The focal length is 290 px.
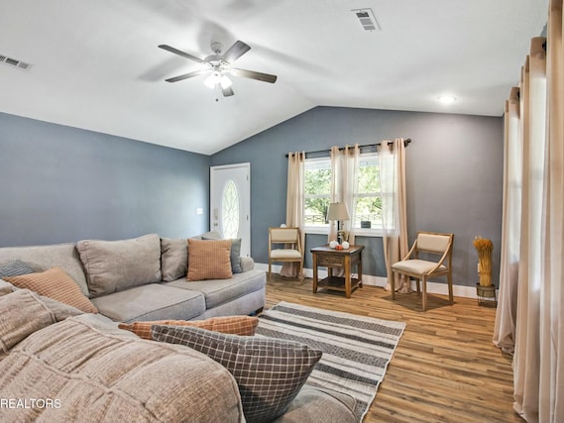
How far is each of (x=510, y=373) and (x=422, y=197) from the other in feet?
8.19

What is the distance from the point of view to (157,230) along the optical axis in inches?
206

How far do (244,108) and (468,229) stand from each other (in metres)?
3.66

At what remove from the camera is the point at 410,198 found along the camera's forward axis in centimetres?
422

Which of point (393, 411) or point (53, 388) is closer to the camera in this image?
point (53, 388)

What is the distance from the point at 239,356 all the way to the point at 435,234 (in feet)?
12.4

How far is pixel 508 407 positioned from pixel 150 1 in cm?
387

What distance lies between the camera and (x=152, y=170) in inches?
203

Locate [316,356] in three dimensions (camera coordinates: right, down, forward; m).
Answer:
(0.10, 0.40, 0.80)

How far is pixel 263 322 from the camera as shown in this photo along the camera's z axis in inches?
122

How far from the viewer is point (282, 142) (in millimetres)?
5325

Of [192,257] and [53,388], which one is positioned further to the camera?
[192,257]

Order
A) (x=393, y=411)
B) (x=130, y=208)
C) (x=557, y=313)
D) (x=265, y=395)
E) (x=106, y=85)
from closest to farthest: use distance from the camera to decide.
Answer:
(x=265, y=395), (x=557, y=313), (x=393, y=411), (x=106, y=85), (x=130, y=208)

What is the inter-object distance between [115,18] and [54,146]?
2.26m

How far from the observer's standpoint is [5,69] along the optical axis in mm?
2965

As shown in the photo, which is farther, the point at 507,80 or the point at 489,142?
the point at 489,142

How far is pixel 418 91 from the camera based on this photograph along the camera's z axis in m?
3.44

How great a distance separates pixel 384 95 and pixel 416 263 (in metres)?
2.19

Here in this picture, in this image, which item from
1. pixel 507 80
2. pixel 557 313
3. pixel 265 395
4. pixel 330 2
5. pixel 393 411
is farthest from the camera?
pixel 507 80

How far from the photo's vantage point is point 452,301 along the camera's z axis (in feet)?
11.9

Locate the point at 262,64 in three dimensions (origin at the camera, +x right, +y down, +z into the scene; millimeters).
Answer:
(-232, -1738, 3491)

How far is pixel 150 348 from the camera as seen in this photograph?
25.4 inches

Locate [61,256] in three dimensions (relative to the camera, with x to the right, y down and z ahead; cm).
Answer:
(-175, 36, 238)
